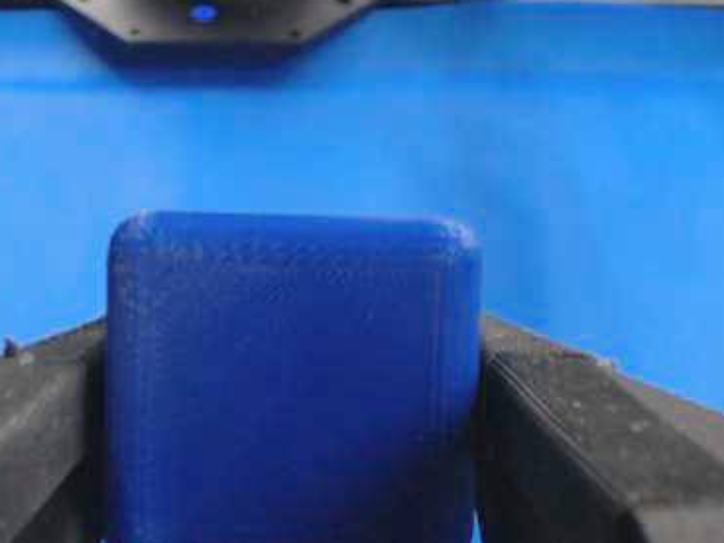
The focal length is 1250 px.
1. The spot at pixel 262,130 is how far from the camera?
57.3 cm.
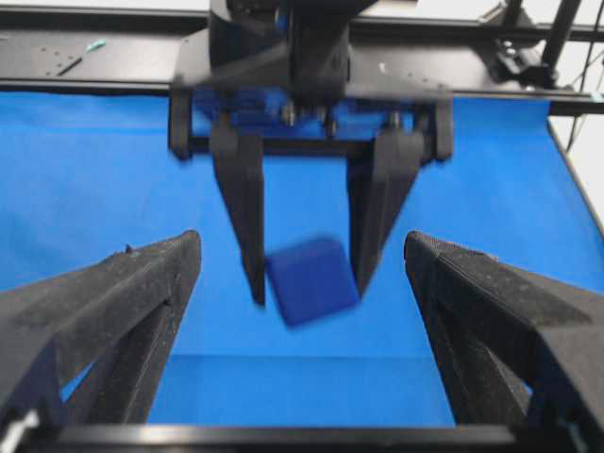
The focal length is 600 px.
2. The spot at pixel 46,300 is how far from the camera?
10.5 cm.
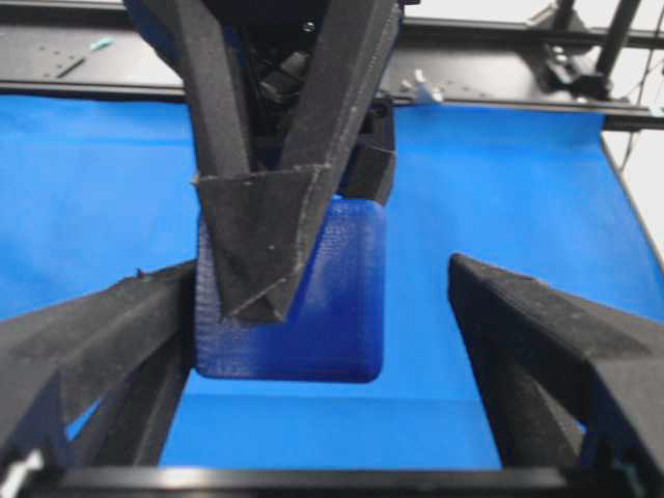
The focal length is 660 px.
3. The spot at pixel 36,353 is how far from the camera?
9.6 cm.
